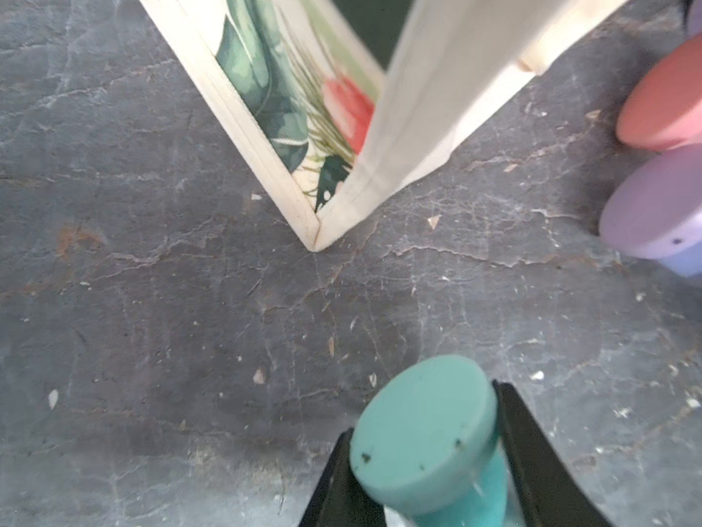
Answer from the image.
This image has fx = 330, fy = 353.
How far off is the desk at pixel [70, 316] from whoever took this picture? Write numbers in words.
ninety-four millimetres
How far off is the spot at pixel [235, 290] from whoever took this picture? Write numbers in words.
one hundred thirteen millimetres
How far off is the spot at pixel [206, 205] from whoever took this picture? Write numbers in words.
one hundred eight millimetres
